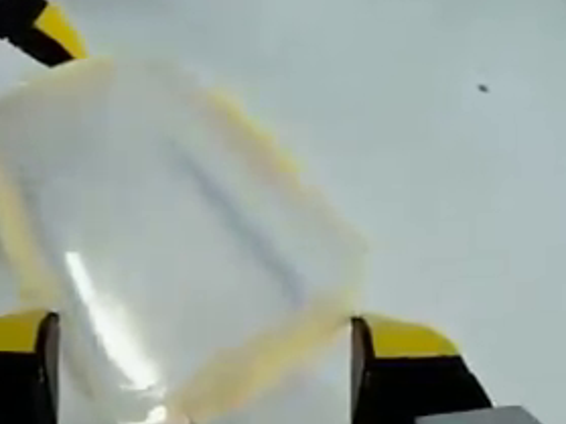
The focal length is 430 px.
Depth difference? pixel (x=420, y=41) vs. pixel (x=236, y=307). Measure in cm. Return JSON.
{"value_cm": 20.4}
Depth difference? pixel (x=532, y=104) vs. pixel (x=55, y=189). Measure in cm. Return JSON.
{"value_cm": 14.4}
Depth difference? pixel (x=339, y=67) vs. pixel (x=222, y=315). Measure in cm. Return JSON.
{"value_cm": 15.8}
Estimate how far from the lens pixel (x=329, y=366) is. Measure in cm. Return JSON.
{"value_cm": 19.7}
Next, the distance between pixel (x=222, y=315) and pixel (x=329, y=366). Measure in cm. Return JSON.
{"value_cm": 5.8}
